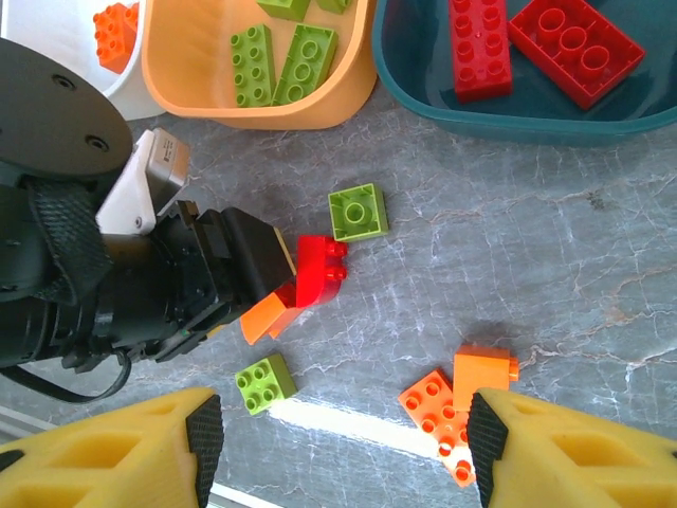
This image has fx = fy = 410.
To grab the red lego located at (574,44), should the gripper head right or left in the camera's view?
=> right
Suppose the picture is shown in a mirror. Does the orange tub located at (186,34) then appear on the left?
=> no
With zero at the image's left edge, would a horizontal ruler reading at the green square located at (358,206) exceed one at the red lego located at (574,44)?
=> no
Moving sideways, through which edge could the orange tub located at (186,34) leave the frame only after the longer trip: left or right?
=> right
